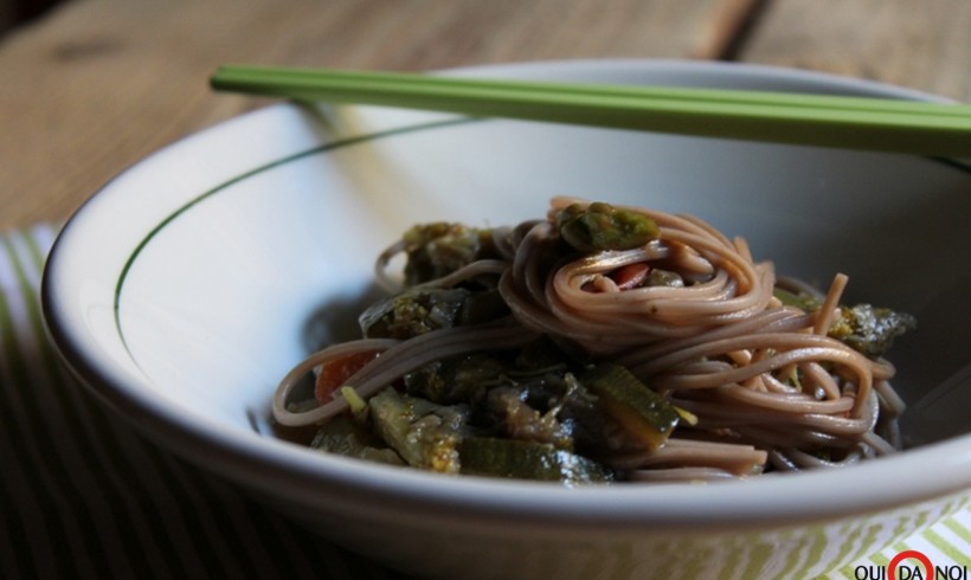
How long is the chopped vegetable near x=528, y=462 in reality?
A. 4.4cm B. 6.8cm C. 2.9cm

C. 2.9cm

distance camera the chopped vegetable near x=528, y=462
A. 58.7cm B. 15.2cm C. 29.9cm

C. 29.9cm

